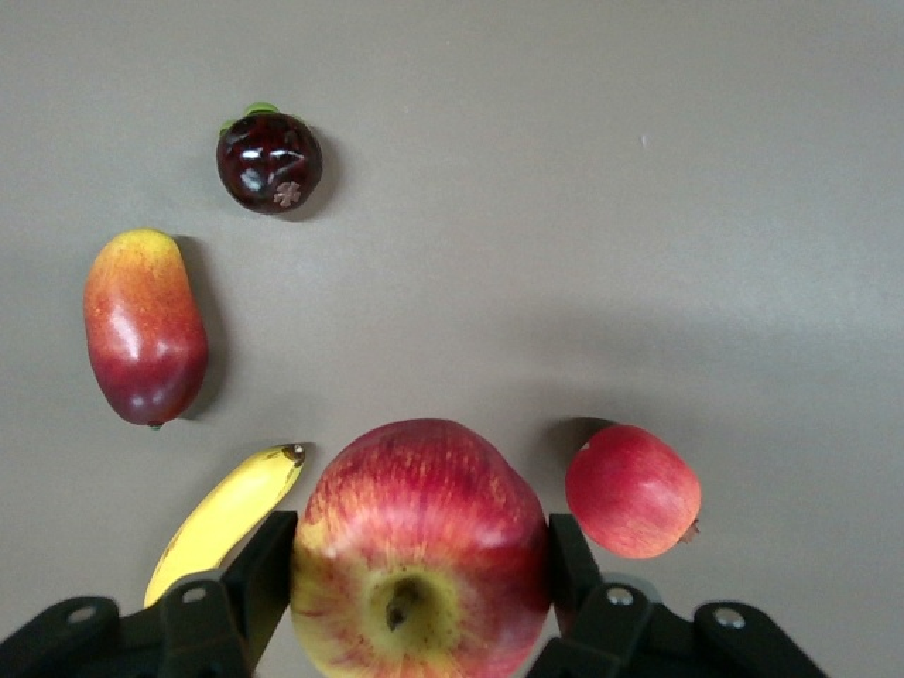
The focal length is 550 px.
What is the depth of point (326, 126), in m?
0.356
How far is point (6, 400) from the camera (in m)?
0.381
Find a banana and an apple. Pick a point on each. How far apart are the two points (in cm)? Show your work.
Banana: pixel (246, 495), depth ≈ 34.9 cm
Apple: pixel (418, 554), depth ≈ 12.8 cm
Offset across the image ≈ 13.4 cm
Depth offset = 34.9 − 12.8 = 22.1 cm
Distance = √(offset across the image² + depth offset²) = √(13.4² + 22.1²) = 25.8 cm
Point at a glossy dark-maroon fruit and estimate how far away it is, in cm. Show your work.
Position in the image: (269, 151)
Opposite edges: (232, 195), (303, 124)
Size in pixels = √((303 − 232)² + (195 − 124)²) = 100 px
Real size ≈ 5.9 cm
Distance = focal length × real size / size in pixels = 550 × 5.9 / 100 = 32.5 cm
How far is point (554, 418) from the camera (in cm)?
37.6
